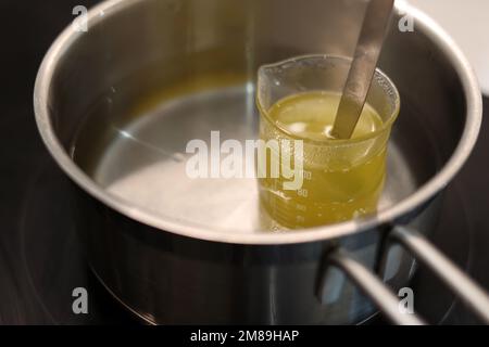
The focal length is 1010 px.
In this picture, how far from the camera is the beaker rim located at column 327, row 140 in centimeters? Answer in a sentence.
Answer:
The beaker rim located at column 327, row 140 sits 45.5 centimeters from the camera.
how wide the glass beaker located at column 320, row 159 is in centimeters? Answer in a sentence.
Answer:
In reality, the glass beaker located at column 320, row 159 is 5.8 centimeters wide.
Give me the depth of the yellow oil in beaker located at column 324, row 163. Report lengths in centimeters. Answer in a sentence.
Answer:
In this image, the depth of the yellow oil in beaker located at column 324, row 163 is roughly 45.7 centimeters.
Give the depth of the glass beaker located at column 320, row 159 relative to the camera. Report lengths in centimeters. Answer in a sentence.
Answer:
From the lens, the glass beaker located at column 320, row 159 is about 45.7 centimeters away.
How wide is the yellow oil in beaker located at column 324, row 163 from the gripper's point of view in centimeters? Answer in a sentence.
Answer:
The yellow oil in beaker located at column 324, row 163 is roughly 5.8 centimeters across.
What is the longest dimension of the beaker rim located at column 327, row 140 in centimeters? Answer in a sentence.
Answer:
End to end, the beaker rim located at column 327, row 140 spans about 6.5 centimeters.
